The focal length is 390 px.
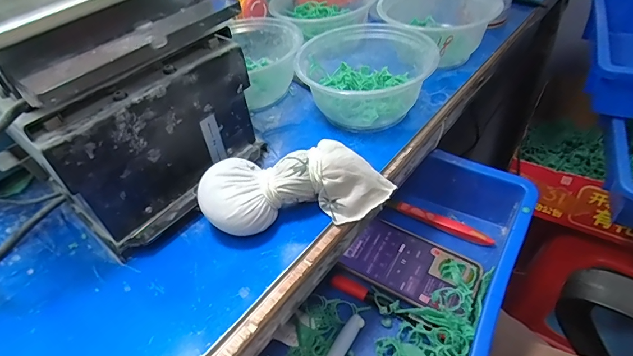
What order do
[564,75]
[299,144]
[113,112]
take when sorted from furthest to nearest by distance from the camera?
[564,75] → [299,144] → [113,112]

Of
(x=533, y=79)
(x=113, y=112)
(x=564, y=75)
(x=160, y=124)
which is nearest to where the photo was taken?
(x=113, y=112)

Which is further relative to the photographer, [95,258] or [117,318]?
[95,258]

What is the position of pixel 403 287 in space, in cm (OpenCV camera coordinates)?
(9.1, 11.5, 40.9)

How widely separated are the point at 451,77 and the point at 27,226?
439 millimetres

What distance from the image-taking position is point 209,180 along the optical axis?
0.29m

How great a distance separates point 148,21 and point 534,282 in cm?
77.9

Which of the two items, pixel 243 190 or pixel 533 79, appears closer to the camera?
pixel 243 190

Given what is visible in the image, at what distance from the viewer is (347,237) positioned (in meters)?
0.34

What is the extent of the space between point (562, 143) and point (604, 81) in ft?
0.67

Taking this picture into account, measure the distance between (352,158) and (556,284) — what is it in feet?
2.03

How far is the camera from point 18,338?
26.7 cm

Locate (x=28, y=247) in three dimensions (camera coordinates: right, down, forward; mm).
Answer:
(-239, 58, 324)

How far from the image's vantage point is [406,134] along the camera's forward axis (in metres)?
0.39

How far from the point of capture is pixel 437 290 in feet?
1.29

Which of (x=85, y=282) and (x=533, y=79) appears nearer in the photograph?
(x=85, y=282)

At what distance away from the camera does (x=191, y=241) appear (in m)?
0.31

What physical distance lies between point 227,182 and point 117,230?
0.09m

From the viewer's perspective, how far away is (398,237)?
44.9 cm

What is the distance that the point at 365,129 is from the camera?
0.39m

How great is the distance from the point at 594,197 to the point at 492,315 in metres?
0.37

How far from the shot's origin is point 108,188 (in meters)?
0.27

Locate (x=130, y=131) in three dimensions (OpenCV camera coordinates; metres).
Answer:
(-0.126, -0.031, 0.264)
